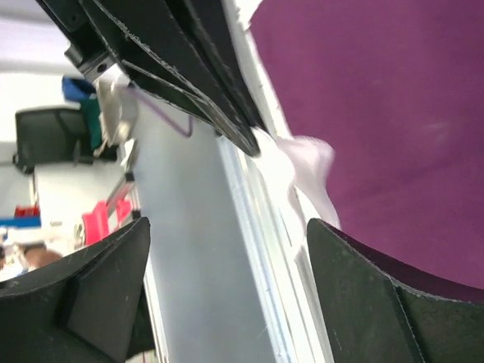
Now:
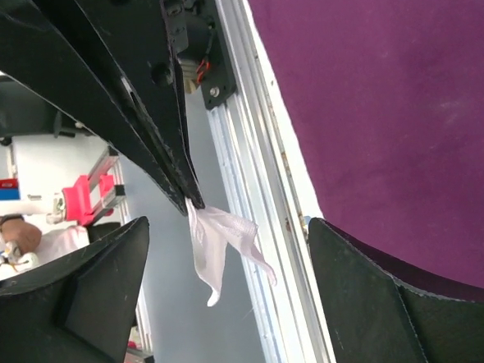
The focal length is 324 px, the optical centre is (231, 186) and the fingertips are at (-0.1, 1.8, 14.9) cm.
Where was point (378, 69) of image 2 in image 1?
[373, 94]
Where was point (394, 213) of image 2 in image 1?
[396, 228]
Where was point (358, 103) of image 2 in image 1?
[356, 126]
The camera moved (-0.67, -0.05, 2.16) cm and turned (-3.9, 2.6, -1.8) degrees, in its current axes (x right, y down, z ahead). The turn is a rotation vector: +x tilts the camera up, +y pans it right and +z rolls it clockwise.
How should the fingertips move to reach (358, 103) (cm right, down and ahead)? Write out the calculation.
Match in image 1: (356, 126)
Lens distortion: small
Without the rotation = (356, 126) rotated by (3.9, -2.6, 1.8) degrees = (343, 108)
Shift in x = 343 - 358 = -15 px
Pixels from centre = 343 - 231 = 112 px
Depth = (focal length · move right - pixels from centre · move ahead) / shift = (324 · (-0.67) - 112 · 2.16) / (-15) = (-217.08 - 241.92) / (-15) = -459 / (-15) = 30.6 cm
Right of the camera = (x - centre x) · depth / focal length = (358 - 231) · 30.6 / 324 = 12.0 cm
Down from the camera = (y - centre y) · depth / focal length = (103 - 186) · 30.6 / 324 = -7.8 cm
Offset = (right, down, depth) - fingertips = (12.0, -7.8, 30.6) - (-0.1, 1.8, 14.9) = (12.1, -9.6, 15.7) cm
Would the fingertips close on that exact spot? no
